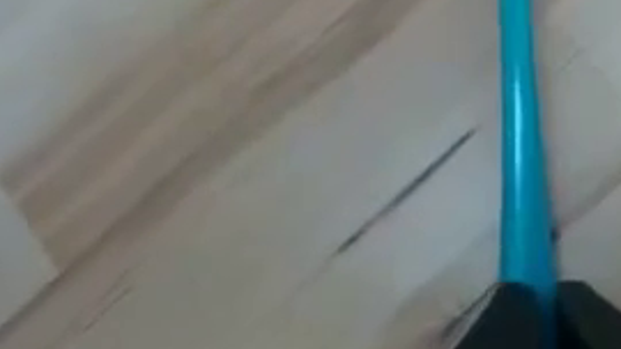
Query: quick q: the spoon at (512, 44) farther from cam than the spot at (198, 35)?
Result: No
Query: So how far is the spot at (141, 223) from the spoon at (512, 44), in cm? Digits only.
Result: 6.7
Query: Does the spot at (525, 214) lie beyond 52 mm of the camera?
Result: Yes
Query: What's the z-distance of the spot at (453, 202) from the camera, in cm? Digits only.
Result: 11.0
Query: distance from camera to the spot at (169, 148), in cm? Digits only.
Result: 13.1
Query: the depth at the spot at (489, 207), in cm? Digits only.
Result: 10.8
